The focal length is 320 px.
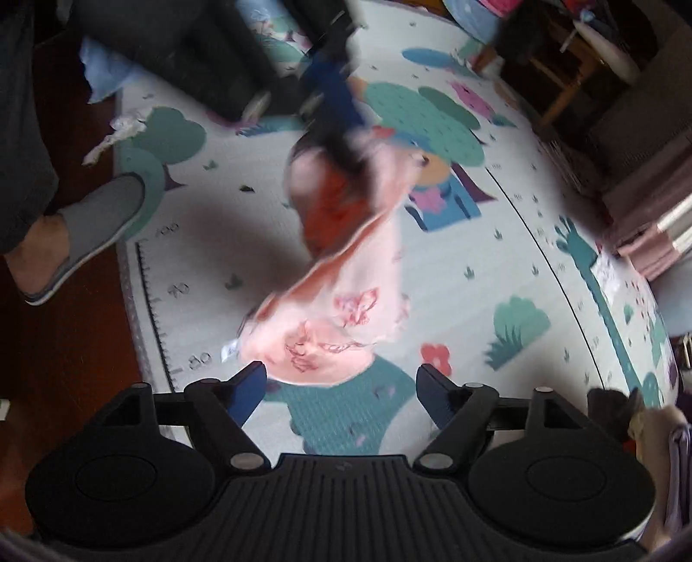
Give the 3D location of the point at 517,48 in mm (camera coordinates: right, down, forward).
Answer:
(662, -906, 792)

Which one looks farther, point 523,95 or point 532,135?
point 523,95

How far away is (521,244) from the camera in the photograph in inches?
24.24

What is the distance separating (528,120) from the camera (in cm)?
95.2

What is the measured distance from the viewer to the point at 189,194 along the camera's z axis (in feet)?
1.48

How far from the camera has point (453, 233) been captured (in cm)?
56.4

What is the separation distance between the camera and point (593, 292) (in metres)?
0.65

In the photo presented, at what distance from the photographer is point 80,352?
319 mm

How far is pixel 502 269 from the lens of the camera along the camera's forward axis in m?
0.57

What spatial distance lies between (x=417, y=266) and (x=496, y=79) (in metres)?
1.20

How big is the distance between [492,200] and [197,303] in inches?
24.64

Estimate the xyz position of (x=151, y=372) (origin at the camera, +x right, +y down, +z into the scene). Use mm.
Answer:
(-234, 100, 342)

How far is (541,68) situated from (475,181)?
2.363ft

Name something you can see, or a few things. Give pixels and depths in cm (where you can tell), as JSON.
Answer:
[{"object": "mat", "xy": [454, 260], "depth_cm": 53.9}, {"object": "pink garment", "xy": [346, 303]}]

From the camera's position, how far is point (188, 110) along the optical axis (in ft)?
1.72

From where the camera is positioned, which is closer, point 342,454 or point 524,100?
point 342,454

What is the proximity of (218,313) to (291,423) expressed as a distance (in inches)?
6.57

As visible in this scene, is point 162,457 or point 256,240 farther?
point 256,240
